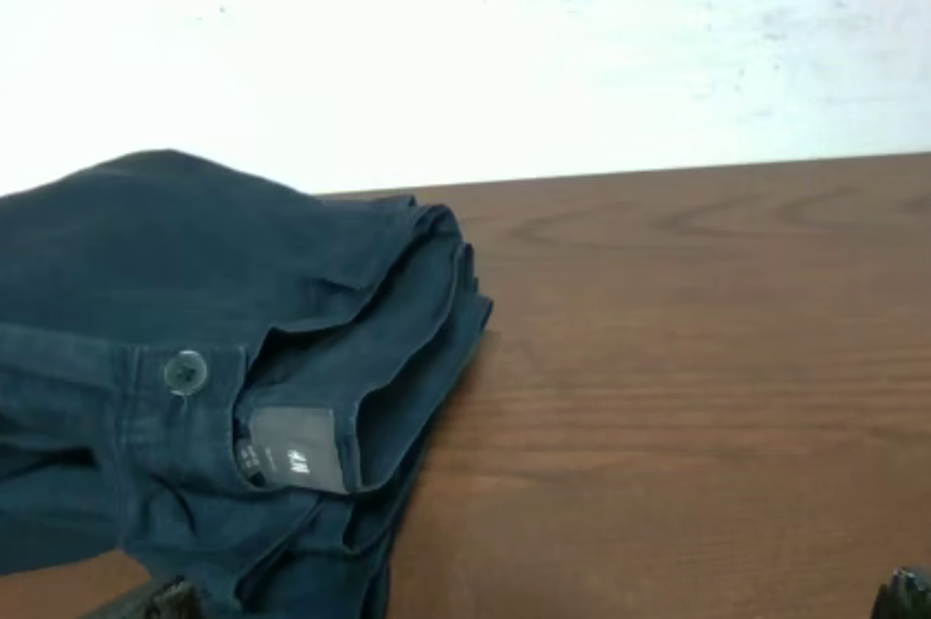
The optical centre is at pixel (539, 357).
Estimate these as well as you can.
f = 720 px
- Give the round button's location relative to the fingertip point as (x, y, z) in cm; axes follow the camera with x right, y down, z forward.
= (-12.5, -2.8, 15.3)
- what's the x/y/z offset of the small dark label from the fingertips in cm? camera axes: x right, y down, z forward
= (-8.2, -0.2, 14.9)
